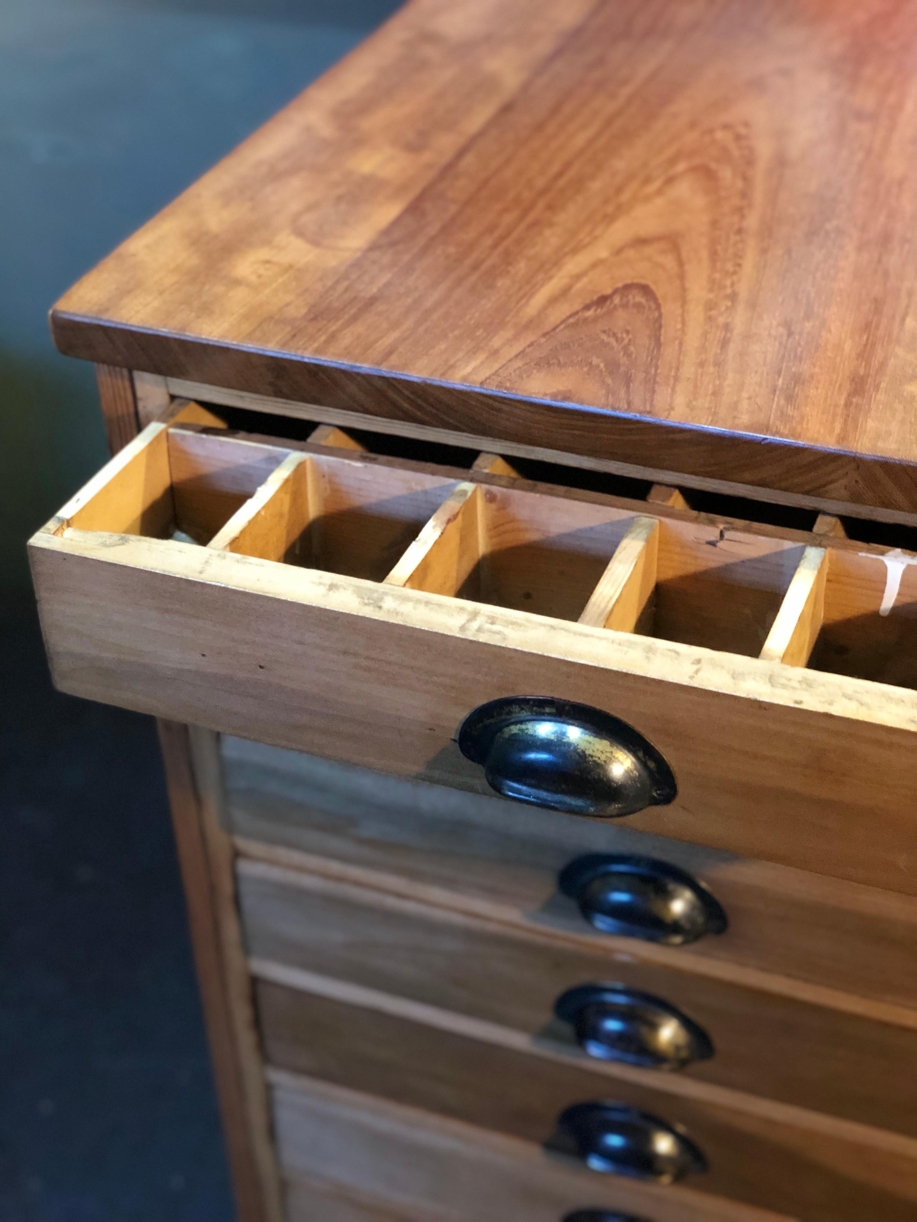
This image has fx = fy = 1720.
End to end, the black cup pull handle at x=565, y=758 spans about 4 in.
